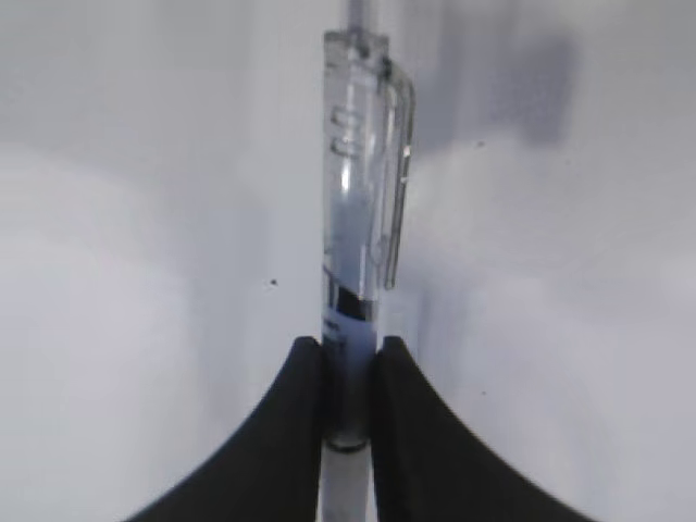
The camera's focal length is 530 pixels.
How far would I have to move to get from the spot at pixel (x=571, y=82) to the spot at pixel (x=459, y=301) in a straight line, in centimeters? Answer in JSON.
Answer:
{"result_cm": 6.3}
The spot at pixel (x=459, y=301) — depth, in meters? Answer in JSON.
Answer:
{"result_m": 0.150}
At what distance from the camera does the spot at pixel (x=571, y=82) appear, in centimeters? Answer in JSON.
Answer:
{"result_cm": 12.6}
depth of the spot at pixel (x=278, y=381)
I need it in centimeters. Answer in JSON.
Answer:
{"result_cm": 9.7}
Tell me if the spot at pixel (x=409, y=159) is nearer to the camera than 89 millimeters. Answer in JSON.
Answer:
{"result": false}
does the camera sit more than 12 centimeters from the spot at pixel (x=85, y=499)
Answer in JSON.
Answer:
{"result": true}
